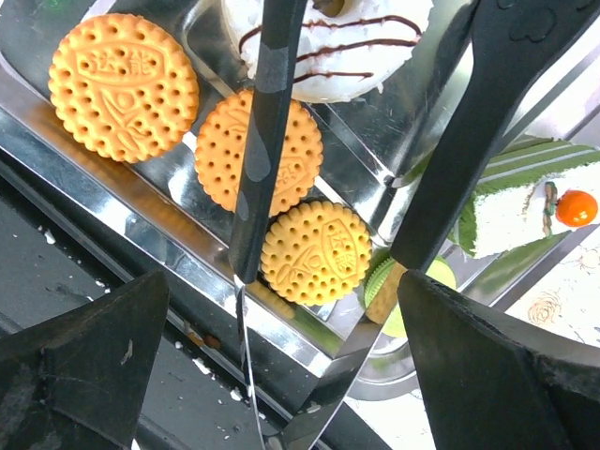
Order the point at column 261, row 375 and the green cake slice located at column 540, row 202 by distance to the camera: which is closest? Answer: The green cake slice located at column 540, row 202 sits closer.
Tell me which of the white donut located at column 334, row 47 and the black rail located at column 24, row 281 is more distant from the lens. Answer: It's the black rail.
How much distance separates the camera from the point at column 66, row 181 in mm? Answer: Its depth is about 139 millimetres.
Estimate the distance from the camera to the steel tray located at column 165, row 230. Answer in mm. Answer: Depth: 155 millimetres.
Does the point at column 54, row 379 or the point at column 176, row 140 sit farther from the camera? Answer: I'd go with the point at column 176, row 140.
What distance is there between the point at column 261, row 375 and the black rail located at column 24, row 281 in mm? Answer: ~117 millimetres
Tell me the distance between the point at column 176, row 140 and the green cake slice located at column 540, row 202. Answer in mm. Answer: Roughly 133 millimetres.
